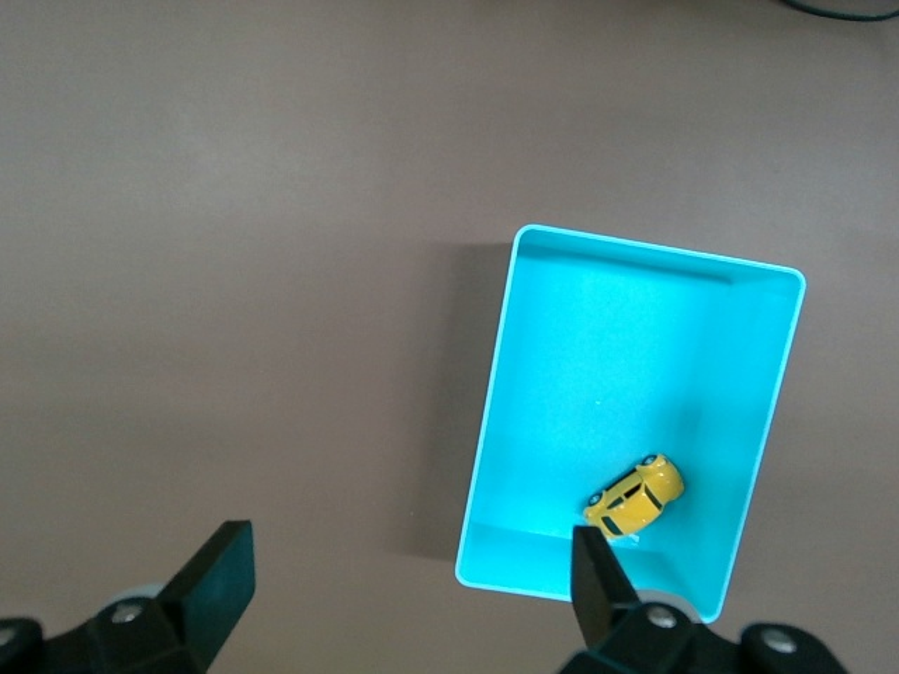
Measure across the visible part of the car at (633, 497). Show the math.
Physical size ≈ 5.0 cm
Opposite edges: (620, 479), (651, 522)
Size in the image = √((651 − 620)² + (522 − 479)²) = 53 px
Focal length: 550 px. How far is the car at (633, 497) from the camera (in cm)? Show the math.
Distance from the camera = focal length × physical size ÷ size in the image = 550 × 5.0 ÷ 53 = 51.9 cm
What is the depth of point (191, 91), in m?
0.531
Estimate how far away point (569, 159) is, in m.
0.532
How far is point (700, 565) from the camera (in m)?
0.492
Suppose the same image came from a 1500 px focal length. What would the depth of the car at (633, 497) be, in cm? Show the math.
Distance from the camera = focal length × physical size ÷ size in the image = 1500 × 5.0 ÷ 53 = 141.5 cm
